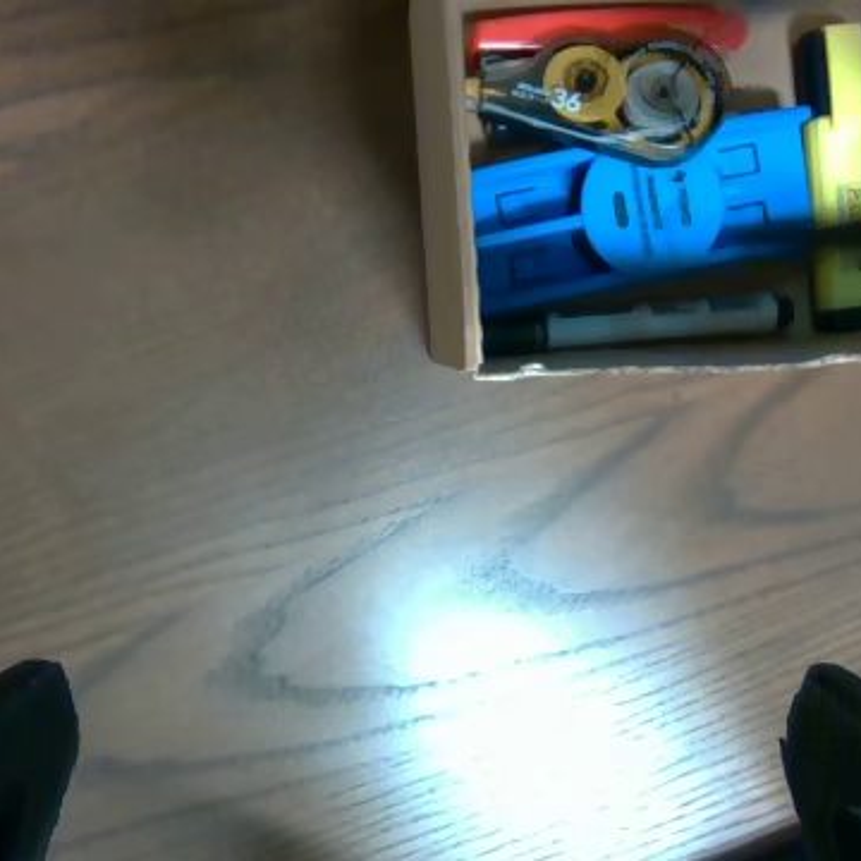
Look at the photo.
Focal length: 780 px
the yellow highlighter near (831, 51) side relative to gripper (left/right): right
TCP lateral offset to the marker near (735, 314) (millimeters; positive means right): 121
remaining gripper advance to the yellow highlighter near (831, 51) (millimeters): 256
measured depth of the marker near (735, 314) (millimeters): 302
the yellow highlighter near (831, 51) up/down from approach axis (gripper frame) (millimeters; count up as positive): 73
